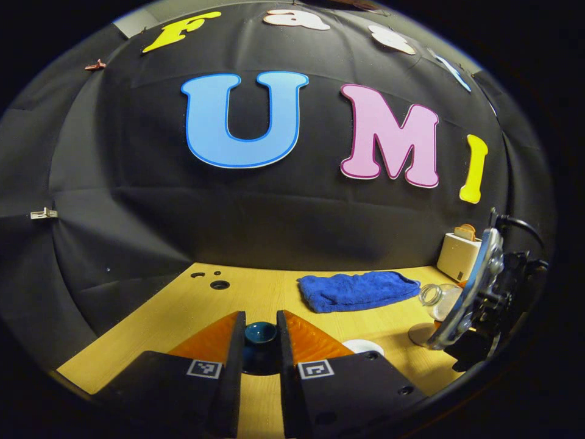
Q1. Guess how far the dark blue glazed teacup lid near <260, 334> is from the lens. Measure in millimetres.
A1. About 109 millimetres from the camera.

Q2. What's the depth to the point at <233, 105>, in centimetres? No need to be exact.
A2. It's roughly 37 centimetres from the lens.

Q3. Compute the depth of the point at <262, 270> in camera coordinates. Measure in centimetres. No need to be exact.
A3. Its depth is about 59 centimetres.

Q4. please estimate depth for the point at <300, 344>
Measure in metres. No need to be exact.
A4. It's roughly 0.09 metres from the lens.

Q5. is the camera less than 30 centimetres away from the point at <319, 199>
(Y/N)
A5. N

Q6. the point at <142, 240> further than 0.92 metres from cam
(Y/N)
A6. N

